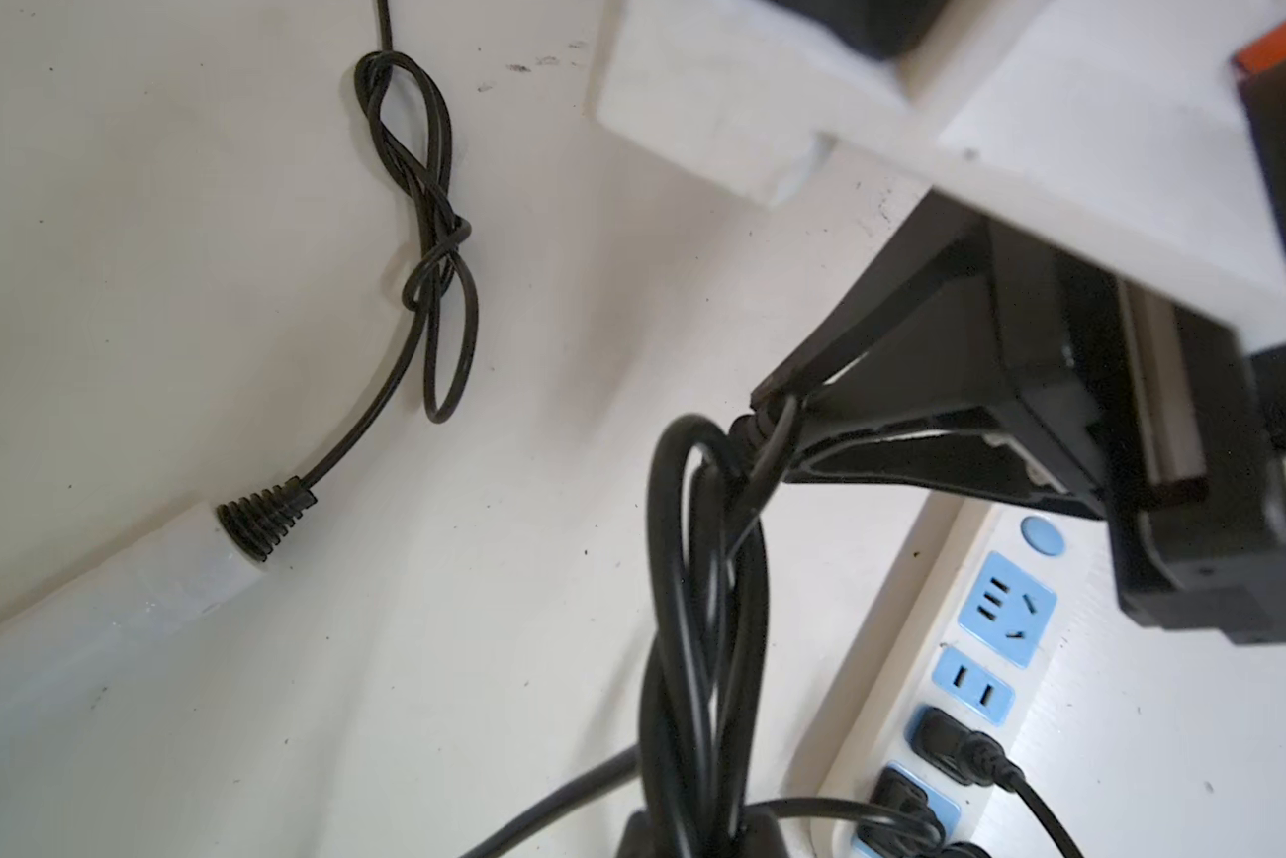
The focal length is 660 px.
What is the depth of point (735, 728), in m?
0.095
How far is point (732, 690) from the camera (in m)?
0.099
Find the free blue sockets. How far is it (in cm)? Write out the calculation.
Location: (1007, 606)
Edges: (971, 591), (1045, 629)
Apparent size = sqrt((1045 - 971)**2 + (629 - 591)**2) = 83 px
Actual size ~ 3.4 cm
Distance = focal length * actual size / apparent size = 660 * 3.4 / 83 = 27.0 cm
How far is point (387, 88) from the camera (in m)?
0.304
